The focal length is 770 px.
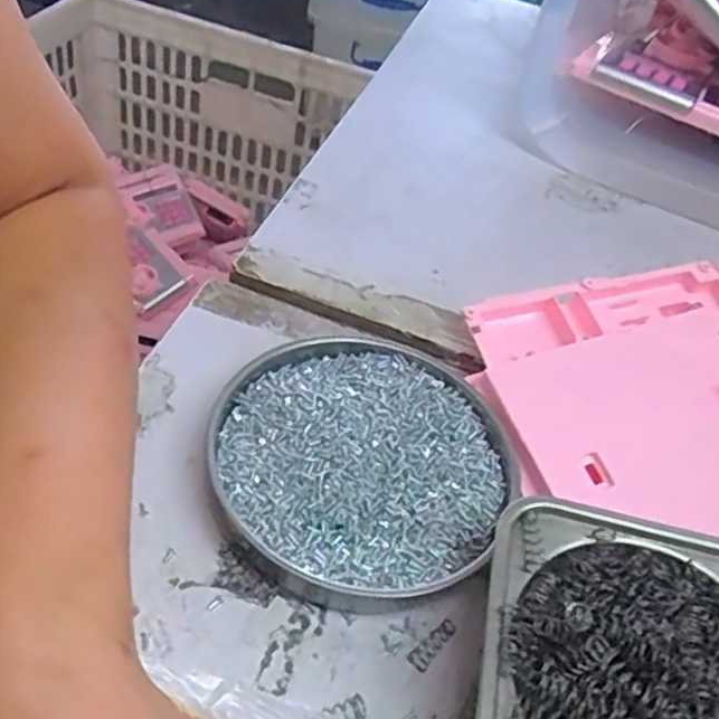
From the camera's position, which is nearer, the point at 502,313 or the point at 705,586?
the point at 705,586

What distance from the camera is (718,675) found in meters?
0.259

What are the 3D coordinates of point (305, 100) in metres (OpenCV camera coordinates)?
(-0.090, -0.435, 1.275)

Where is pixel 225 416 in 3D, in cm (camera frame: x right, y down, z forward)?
(-6.1, 2.6, 35.1)

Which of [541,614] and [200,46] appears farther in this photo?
[200,46]

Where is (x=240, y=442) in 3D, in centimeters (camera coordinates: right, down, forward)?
(-5.2, 3.6, 34.1)

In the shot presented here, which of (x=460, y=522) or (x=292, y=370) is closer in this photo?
(x=460, y=522)

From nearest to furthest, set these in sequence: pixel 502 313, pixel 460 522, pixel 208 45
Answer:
pixel 460 522
pixel 502 313
pixel 208 45

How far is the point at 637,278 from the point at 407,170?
0.666ft

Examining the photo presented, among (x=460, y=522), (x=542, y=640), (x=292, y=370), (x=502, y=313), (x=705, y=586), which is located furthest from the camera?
(x=502, y=313)

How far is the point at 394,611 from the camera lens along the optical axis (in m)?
0.316

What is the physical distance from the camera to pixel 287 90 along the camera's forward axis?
128.3 cm

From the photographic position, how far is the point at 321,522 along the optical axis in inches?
12.90

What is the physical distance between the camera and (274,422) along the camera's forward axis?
0.348 m

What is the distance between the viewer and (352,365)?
382 mm

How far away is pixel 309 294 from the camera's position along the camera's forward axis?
432 mm

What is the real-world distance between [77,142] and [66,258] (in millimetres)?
60

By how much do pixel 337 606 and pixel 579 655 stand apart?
9.6 centimetres

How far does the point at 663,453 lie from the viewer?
14.84 inches

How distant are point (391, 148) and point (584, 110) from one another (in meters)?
0.157

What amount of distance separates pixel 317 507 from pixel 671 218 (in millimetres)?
381

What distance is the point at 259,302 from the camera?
429 mm

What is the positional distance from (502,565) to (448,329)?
0.553 ft
